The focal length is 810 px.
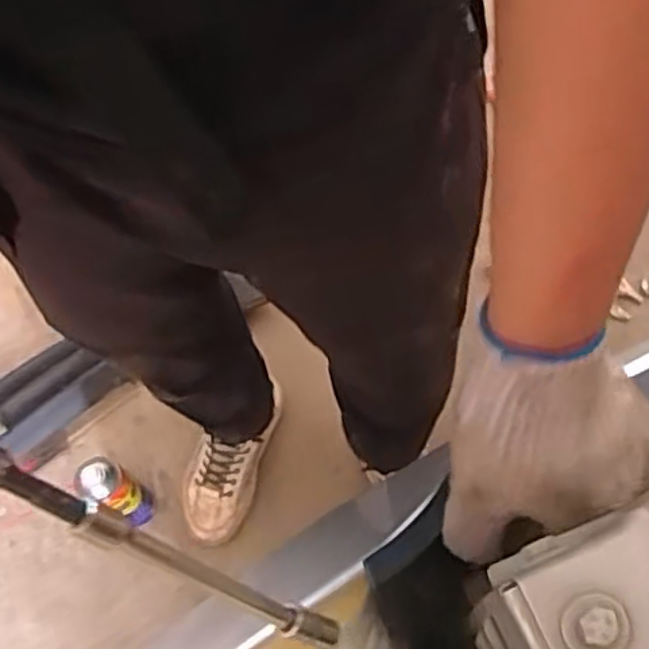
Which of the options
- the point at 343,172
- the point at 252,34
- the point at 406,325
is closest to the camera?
the point at 252,34

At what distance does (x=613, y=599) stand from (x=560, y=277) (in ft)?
0.390

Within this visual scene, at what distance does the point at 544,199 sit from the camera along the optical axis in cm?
29.1

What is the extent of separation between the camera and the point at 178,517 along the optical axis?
1.197 m

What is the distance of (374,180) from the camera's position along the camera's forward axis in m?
0.500

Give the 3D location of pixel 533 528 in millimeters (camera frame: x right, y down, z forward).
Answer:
(99, 96, 368)

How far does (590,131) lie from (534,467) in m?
0.141

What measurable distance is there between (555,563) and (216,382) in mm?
719

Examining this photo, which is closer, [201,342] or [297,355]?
[201,342]

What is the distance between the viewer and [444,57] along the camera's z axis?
47.0 centimetres

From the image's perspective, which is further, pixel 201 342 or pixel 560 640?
pixel 201 342

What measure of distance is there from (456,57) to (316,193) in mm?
113

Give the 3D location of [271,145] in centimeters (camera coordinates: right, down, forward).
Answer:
(-2.6, -9.2, 43.7)

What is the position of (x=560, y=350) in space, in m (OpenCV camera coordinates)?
(0.093, 0.010, 0.313)

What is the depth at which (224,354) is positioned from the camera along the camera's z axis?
940 mm

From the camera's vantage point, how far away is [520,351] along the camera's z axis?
31.6 centimetres

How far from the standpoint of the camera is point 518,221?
309 mm

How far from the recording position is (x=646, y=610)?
0.269 m

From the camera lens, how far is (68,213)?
57.4cm

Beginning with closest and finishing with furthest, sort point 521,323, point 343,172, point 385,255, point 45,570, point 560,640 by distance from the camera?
point 560,640, point 521,323, point 343,172, point 385,255, point 45,570

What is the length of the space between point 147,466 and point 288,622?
98.4 centimetres

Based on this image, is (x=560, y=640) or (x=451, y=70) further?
(x=451, y=70)

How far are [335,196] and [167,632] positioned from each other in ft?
2.748
